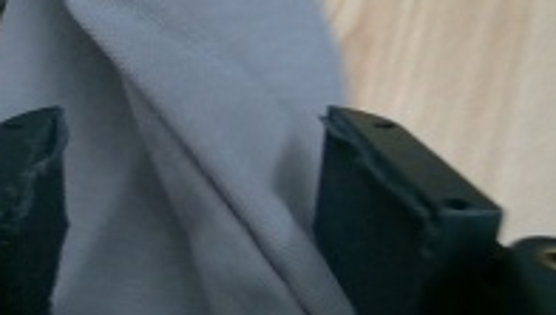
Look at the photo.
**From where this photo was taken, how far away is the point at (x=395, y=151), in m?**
0.10m

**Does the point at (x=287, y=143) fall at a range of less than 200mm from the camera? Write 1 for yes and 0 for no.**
1

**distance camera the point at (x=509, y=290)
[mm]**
79mm

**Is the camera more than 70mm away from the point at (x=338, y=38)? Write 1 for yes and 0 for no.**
1

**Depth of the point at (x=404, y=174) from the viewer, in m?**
0.09m

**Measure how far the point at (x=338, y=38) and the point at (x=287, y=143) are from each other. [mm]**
43mm

